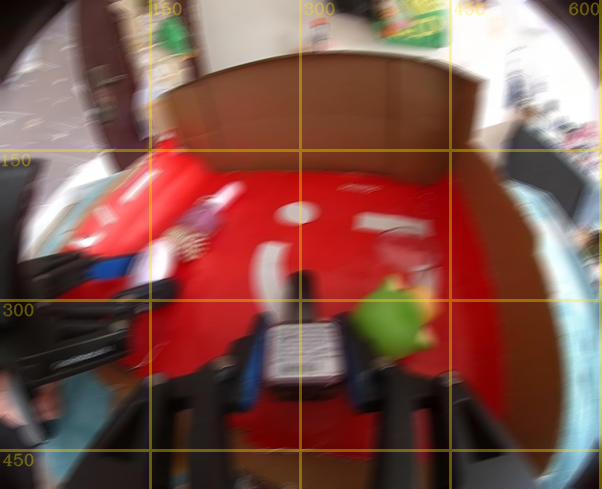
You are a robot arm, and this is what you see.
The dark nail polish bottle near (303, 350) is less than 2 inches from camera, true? no
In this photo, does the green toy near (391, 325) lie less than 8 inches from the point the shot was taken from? yes
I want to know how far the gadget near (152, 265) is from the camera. ~5.7 inches
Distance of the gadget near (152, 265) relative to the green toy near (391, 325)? ~6.4 inches
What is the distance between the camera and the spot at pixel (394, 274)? ~4.9 inches
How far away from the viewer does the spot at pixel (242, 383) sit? ~2.8 inches
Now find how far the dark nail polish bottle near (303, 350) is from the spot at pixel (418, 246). ~3.7 inches
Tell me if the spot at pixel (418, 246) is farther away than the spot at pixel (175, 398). yes
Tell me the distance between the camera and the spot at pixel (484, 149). ~4.9 inches
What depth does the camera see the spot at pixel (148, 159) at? ~8.7 inches
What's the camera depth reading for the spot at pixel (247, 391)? ~2.7 inches
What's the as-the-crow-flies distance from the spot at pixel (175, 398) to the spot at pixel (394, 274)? ~4.8 inches
